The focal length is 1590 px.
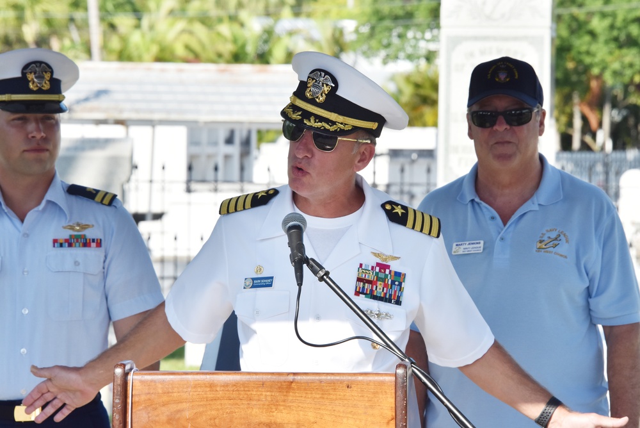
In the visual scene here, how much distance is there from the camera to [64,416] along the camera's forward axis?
4.99 meters

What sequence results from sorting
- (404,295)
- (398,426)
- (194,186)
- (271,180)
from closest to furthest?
(398,426) < (404,295) < (271,180) < (194,186)

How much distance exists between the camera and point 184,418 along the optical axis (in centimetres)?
360

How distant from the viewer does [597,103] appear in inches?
2781

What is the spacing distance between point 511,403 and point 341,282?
0.62m

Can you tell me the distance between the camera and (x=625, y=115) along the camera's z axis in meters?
74.6

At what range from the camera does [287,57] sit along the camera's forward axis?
56.4m

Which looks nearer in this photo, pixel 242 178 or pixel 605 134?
pixel 242 178

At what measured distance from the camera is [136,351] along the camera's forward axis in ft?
16.0

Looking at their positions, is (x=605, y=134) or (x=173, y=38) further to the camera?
(x=605, y=134)

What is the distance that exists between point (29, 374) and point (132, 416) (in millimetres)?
2282

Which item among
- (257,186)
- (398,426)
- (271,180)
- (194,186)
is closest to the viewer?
(398,426)

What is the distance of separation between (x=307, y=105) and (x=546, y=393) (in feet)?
3.66

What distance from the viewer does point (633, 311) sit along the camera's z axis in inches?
225

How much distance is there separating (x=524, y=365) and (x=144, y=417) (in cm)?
253

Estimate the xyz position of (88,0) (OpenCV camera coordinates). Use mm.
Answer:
(-7708, -7111, 53000)

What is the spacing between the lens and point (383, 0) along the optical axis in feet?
178

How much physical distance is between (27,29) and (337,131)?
212ft

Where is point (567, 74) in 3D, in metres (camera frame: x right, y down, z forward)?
(8.17, -4.62, 52.56)

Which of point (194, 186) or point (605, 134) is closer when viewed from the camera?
point (194, 186)

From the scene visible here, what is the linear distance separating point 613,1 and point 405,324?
43650mm

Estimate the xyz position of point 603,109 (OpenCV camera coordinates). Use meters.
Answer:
(12.88, -4.75, 72.19)

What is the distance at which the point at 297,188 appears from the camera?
15.4 ft
